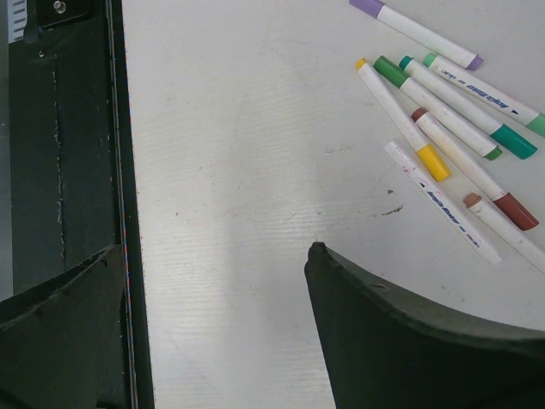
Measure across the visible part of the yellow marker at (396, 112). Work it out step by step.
True span ≈ 12.3 cm
Edge pixels: (358, 60), (445, 178)
Span in the image = √((445 - 358)² + (178 - 60)²) = 147 px
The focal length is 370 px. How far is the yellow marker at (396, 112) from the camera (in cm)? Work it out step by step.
Distance from the camera = focal length · true span / span in the image = 370 · 12.3 / 147 = 31.0 cm
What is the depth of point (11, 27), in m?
0.442
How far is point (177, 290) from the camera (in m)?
0.355
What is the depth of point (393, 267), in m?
0.305
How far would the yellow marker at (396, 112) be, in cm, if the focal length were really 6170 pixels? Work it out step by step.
Distance from the camera = focal length · true span / span in the image = 6170 · 12.3 / 147 = 516.3 cm
